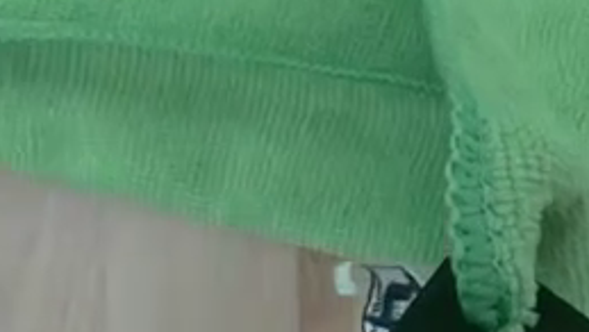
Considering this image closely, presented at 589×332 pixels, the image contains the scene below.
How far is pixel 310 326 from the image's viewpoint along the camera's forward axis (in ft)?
0.581

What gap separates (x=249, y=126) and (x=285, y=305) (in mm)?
43

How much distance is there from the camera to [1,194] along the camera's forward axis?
187mm

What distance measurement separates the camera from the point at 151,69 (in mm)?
173

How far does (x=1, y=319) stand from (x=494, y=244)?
0.135 metres

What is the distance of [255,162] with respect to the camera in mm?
175

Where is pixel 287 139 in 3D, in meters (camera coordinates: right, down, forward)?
(-0.001, -0.006, 0.173)

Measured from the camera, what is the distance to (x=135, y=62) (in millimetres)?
173

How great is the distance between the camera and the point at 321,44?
17.3cm

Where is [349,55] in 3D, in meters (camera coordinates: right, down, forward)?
(0.013, -0.026, 0.172)

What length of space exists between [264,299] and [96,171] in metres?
0.049

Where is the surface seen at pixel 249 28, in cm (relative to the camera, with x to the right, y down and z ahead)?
(-1.0, -3.2, 17.5)

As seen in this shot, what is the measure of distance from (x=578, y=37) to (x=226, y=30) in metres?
0.082

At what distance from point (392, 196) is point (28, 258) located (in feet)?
0.288

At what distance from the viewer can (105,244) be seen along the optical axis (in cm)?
18.4

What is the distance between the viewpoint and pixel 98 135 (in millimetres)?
177

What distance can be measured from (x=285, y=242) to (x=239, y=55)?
1.76 inches

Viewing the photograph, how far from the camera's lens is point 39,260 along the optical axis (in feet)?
0.609
